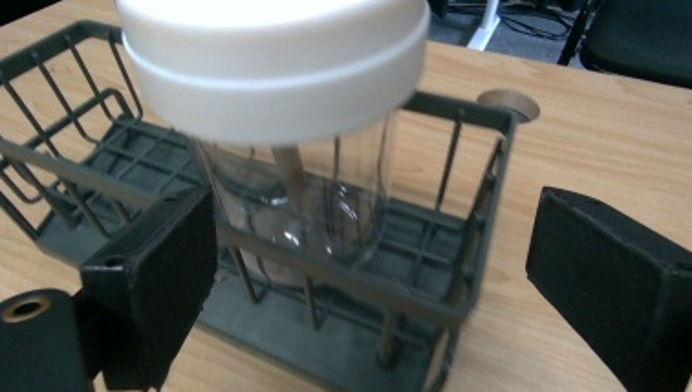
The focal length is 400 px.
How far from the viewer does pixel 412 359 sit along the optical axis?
0.171m

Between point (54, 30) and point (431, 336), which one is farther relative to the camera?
point (54, 30)

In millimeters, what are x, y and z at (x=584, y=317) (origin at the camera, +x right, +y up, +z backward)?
(47, -24, -79)

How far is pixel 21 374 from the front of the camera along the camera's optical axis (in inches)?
1.85

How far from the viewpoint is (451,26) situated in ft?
5.658

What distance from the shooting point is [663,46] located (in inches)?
28.75

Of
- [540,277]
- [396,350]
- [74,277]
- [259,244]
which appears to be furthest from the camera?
[74,277]

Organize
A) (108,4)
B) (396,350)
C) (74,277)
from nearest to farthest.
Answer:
(396,350) < (74,277) < (108,4)

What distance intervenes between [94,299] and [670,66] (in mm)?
896

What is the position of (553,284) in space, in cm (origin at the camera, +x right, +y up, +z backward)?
(4.5, -1.9, -8.7)

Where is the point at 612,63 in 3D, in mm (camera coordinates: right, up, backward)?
(483, 241, -731)

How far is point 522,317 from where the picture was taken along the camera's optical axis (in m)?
0.207

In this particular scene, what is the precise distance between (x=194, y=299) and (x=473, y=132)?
26.9 cm

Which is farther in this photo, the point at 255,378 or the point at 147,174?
the point at 147,174

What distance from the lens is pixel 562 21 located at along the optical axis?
68.49 inches

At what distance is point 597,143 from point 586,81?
0.290 feet

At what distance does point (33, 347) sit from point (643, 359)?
0.092m

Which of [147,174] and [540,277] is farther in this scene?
[147,174]

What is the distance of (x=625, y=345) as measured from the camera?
70mm

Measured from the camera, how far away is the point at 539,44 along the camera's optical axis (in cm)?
158.8

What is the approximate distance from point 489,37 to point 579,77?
135.5 cm

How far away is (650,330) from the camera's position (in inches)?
2.58
